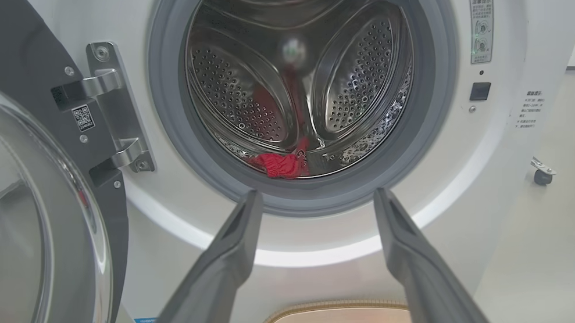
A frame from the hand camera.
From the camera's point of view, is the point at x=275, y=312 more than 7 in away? yes
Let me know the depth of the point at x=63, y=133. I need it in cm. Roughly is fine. Looks like 24 cm.
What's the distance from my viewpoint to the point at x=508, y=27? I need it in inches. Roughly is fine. That's 11 in.
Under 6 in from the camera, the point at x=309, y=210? no
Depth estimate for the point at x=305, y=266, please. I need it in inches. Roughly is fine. The camera is 16 in from the point at x=305, y=266.
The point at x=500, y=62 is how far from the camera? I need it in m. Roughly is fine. About 0.30 m.
